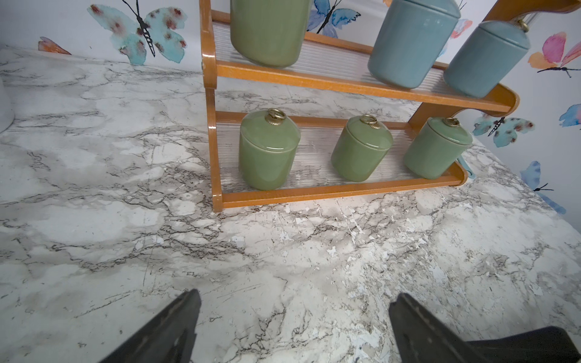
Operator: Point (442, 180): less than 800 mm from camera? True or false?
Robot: true
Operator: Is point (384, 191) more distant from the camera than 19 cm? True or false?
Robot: true
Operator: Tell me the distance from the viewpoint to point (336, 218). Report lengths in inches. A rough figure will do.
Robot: 12
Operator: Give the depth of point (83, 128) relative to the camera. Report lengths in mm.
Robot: 291
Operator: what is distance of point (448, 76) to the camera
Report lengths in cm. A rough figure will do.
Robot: 34
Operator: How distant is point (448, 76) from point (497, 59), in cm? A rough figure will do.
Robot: 6
